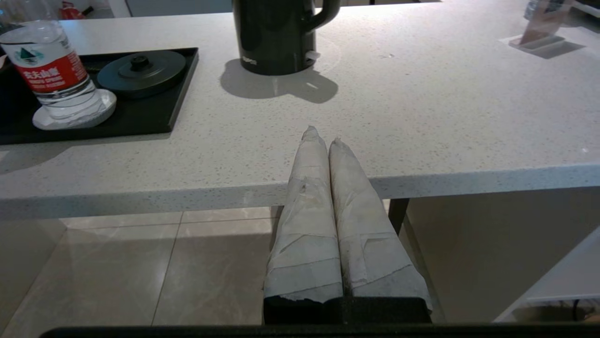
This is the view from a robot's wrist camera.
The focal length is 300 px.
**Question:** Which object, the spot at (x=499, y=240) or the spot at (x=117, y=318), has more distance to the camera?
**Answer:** the spot at (x=117, y=318)

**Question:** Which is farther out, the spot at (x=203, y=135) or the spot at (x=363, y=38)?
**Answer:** the spot at (x=363, y=38)

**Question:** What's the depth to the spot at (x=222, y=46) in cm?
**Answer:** 54.5 centimetres

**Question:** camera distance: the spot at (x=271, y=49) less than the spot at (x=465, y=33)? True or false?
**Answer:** true

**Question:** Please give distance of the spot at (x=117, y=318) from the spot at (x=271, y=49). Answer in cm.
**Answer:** 103.3 centimetres

